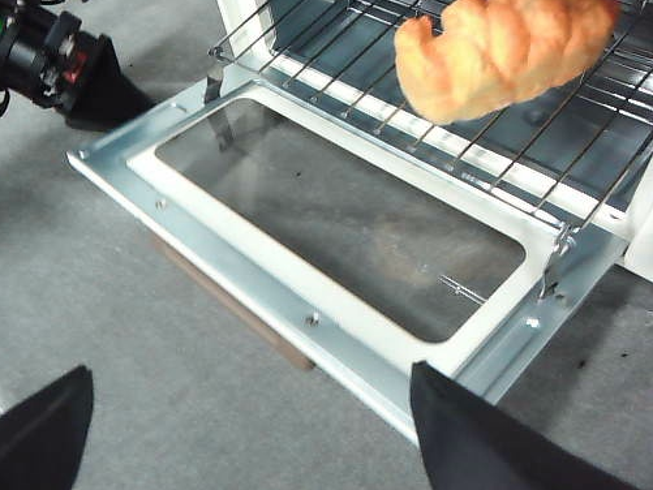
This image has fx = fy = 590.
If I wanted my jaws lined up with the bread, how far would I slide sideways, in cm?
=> Maybe 12.8 cm right.
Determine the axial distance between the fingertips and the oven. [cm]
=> It's 25.5 cm.
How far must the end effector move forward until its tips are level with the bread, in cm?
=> Looks like 19.9 cm.
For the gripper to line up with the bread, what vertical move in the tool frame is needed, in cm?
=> Nudge it 5.8 cm up.
